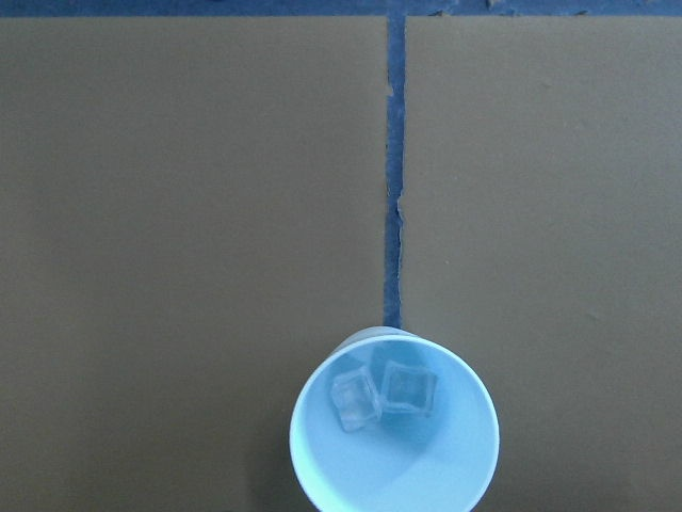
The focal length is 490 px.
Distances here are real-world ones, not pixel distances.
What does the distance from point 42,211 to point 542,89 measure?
274 millimetres

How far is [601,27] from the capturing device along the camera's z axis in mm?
258

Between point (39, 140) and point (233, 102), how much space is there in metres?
0.11

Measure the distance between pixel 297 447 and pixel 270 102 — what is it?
0.17 m

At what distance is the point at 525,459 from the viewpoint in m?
0.26

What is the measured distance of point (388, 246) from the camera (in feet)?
0.86

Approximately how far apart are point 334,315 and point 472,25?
0.556 ft

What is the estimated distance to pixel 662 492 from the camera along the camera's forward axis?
0.26 meters

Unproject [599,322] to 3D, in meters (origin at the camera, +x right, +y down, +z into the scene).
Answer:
(0.137, 0.036, 0.261)

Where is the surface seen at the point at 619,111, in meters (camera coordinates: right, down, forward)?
(0.146, -0.075, 0.259)

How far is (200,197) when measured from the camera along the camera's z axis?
0.863ft

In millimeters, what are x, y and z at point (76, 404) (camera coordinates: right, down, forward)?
(-144, 82, 267)

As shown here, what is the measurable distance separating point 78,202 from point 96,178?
16 millimetres

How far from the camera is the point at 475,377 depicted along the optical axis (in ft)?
0.60

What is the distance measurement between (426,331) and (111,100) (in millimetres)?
208

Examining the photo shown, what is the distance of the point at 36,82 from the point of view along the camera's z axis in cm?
26.3

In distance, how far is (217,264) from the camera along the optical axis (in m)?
0.26

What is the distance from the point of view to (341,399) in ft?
0.84
